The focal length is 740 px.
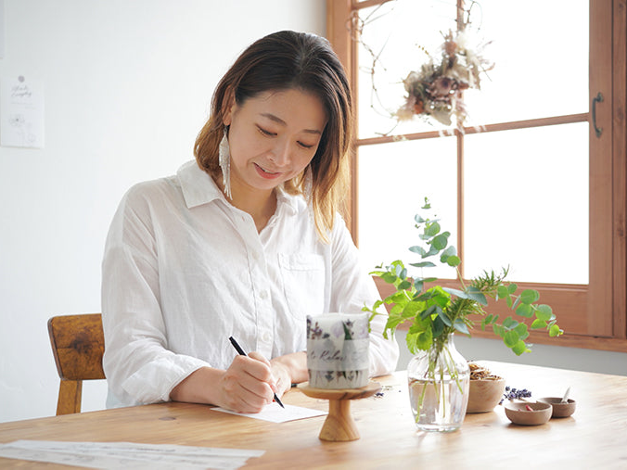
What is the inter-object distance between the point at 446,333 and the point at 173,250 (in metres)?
0.74

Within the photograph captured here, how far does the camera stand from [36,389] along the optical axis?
9.11 feet

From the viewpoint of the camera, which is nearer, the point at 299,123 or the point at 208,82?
the point at 299,123

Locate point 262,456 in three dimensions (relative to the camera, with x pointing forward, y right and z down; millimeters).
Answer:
(1028, -71, 308)

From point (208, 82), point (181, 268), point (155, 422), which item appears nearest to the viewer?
point (155, 422)

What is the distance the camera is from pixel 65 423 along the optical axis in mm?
1246

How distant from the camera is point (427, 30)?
10.8ft

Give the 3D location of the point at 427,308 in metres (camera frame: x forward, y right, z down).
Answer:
(1.18, 0.18, 0.12)

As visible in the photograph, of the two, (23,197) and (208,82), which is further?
(208,82)

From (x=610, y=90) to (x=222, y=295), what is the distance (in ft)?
5.34

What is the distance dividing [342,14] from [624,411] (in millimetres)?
2719

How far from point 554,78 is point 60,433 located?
226 centimetres

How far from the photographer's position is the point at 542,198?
2.82 m

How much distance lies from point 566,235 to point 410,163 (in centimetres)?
86

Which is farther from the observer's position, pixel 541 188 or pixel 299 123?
pixel 541 188

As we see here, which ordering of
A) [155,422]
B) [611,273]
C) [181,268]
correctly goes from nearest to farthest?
[155,422]
[181,268]
[611,273]

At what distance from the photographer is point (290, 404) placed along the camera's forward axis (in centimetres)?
141

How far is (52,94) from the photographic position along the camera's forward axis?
2.84 m

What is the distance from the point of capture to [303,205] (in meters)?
1.98

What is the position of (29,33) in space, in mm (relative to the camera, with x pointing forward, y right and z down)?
(2782, -1069, -757)

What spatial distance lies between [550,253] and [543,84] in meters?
0.64

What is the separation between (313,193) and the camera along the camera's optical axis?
1.95m

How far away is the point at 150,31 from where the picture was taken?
3.16m
